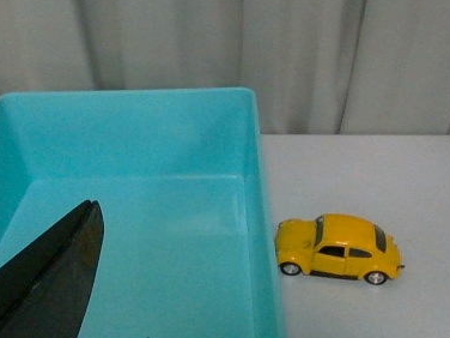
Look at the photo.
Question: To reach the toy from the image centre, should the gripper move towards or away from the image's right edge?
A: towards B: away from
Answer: A

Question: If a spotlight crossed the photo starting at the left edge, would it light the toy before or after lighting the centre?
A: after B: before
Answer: A

